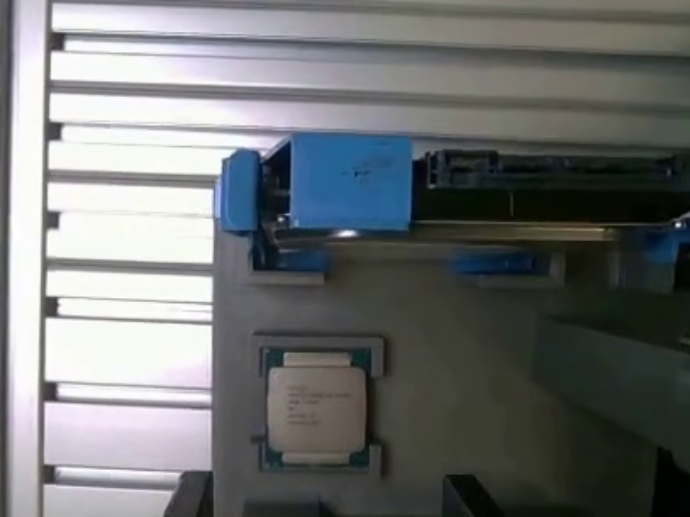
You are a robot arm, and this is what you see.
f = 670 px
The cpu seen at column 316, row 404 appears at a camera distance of 28.4 cm.
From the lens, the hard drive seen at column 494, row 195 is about 15.2 cm away.
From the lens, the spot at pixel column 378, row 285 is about 29.9 cm away.
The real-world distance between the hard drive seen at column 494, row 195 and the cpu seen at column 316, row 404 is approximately 15.9 cm.
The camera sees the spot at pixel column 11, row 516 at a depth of 29.2 cm.
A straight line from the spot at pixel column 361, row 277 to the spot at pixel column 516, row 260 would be 6.5 cm long.
